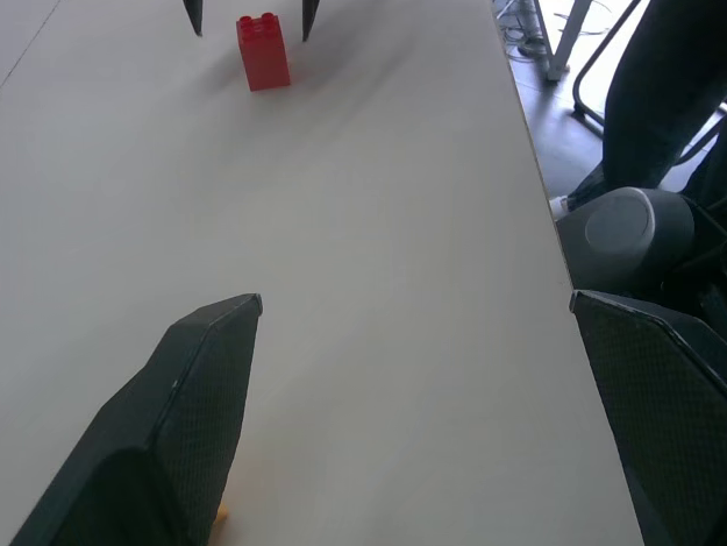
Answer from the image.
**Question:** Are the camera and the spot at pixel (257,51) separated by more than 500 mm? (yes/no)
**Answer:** no

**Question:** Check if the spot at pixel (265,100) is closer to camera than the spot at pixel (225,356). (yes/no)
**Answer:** no

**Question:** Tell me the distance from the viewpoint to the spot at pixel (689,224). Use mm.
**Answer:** 395 mm

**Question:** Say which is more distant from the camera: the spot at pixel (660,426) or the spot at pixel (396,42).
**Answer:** the spot at pixel (396,42)

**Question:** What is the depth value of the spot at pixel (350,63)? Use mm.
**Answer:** 352 mm

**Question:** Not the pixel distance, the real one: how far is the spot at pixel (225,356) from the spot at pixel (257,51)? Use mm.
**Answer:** 301 mm

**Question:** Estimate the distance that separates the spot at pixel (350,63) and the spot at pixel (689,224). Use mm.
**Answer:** 321 mm

